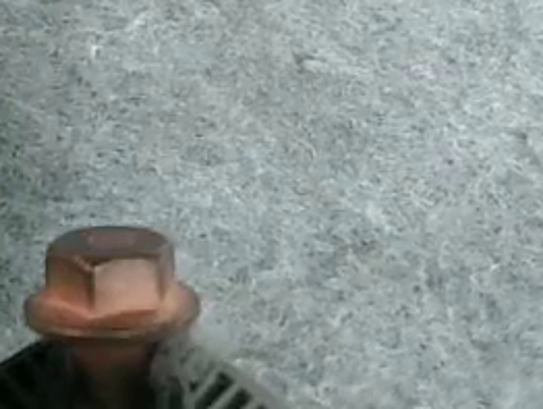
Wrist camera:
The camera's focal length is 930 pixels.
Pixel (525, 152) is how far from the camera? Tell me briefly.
It's 0.282 m away.
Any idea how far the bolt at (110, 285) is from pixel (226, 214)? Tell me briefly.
approx 0.131 m
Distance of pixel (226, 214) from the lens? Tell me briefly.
Around 0.248 m.
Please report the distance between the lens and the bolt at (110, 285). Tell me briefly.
Close to 0.117 m.
